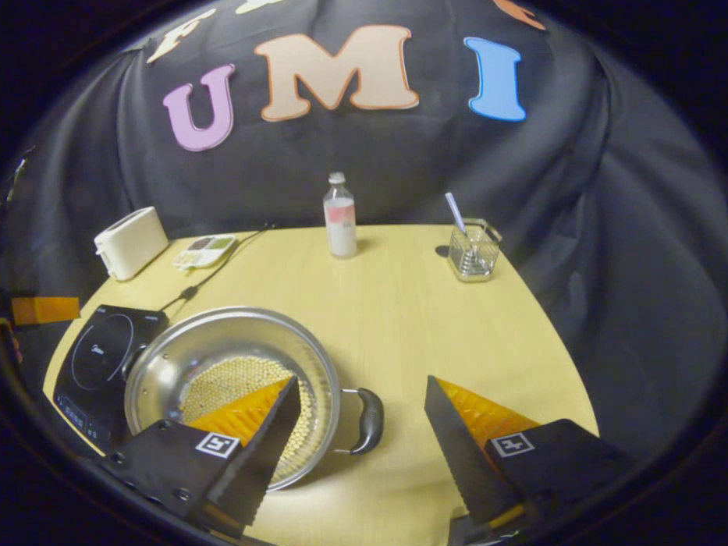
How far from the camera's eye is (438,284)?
0.452 meters

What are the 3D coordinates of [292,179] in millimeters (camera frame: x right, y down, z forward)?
(-190, -285, 616)

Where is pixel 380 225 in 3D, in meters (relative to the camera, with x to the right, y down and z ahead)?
(0.045, -0.149, 0.689)

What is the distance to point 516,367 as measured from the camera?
0.916 feet

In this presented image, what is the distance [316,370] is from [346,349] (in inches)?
3.62

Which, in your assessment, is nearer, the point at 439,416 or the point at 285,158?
the point at 439,416

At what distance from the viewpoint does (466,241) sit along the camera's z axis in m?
0.420

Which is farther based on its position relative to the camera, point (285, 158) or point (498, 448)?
point (285, 158)

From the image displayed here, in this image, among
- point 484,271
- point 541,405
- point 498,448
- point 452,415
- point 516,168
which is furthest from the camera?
point 516,168

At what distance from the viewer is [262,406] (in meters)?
0.102

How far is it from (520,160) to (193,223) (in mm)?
1026

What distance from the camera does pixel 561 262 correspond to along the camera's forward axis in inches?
24.93

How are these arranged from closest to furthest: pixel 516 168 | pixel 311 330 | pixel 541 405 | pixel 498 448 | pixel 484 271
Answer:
pixel 498 448, pixel 541 405, pixel 311 330, pixel 484 271, pixel 516 168

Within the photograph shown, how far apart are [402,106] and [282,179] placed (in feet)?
1.237

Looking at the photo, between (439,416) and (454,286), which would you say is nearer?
(439,416)

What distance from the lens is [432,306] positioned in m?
0.401

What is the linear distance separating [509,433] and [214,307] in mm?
492

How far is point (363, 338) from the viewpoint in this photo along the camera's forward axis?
0.351 m

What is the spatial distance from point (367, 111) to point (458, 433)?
64.3 cm

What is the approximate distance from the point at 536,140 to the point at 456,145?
0.230 m

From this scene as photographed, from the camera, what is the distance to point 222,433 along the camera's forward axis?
0.072 m

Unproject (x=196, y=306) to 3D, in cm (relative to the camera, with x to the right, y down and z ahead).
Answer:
(-33.9, 7.3, 42.3)

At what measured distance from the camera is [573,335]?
60.1cm
